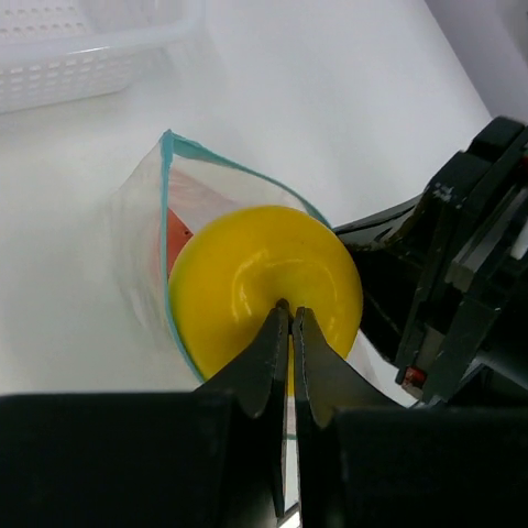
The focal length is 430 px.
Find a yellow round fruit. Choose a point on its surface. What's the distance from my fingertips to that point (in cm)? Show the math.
Where the fingertips would meet: pixel (291, 320), depth ≈ 14.9 cm
Yellow round fruit: pixel (259, 255), depth ≈ 15.4 cm
Ahead = object depth - fingertip depth = 15.4 - 14.9 = 0.5 cm
Right of the fingertips ≈ -1.1 cm
Down from the fingertips ≈ -2.2 cm
Straight-line distance = sqrt(ahead^2 + right^2 + down^2) = sqrt(0.5^2 + (-1.1)^2 + (-2.2)^2) = 2.5 cm
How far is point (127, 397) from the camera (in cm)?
3.4
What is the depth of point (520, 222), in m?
0.115
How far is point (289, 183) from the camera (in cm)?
40.4
